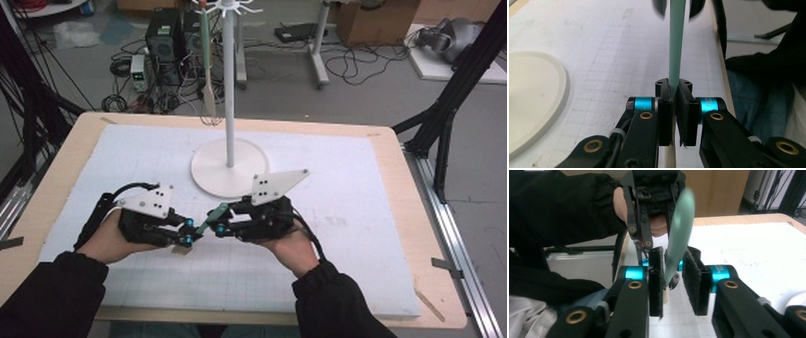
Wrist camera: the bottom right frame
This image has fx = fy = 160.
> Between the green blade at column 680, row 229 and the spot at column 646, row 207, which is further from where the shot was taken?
spot at column 646, row 207
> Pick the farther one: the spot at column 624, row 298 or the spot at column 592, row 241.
spot at column 592, row 241
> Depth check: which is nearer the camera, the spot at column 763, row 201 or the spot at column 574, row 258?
spot at column 574, row 258
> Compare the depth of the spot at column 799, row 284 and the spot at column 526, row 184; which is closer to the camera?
spot at column 526, row 184
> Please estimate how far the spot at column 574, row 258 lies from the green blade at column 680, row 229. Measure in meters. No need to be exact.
1.60
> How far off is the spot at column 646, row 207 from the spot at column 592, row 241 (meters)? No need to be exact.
1.62
